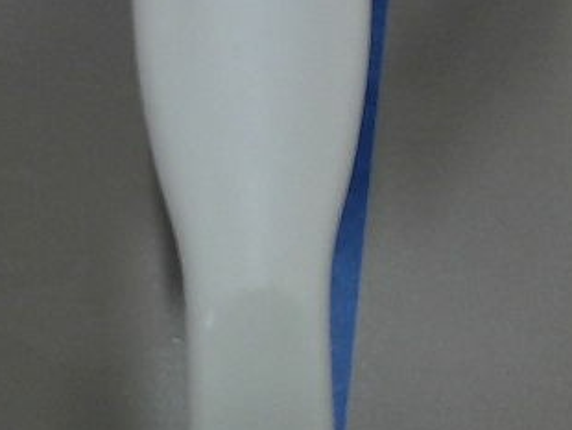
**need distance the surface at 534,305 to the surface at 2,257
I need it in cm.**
~13.4 centimeters

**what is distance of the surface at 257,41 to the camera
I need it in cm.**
Approximately 12.3 centimeters.

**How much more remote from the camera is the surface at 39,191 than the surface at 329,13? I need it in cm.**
Around 7.4 centimeters deeper.

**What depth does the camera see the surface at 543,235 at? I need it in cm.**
21.9 centimeters, roughly.

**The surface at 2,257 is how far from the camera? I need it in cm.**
About 20.7 centimeters.

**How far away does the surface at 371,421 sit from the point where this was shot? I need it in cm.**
The camera is 23.2 centimeters from the surface at 371,421.

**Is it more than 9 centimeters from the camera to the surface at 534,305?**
Yes

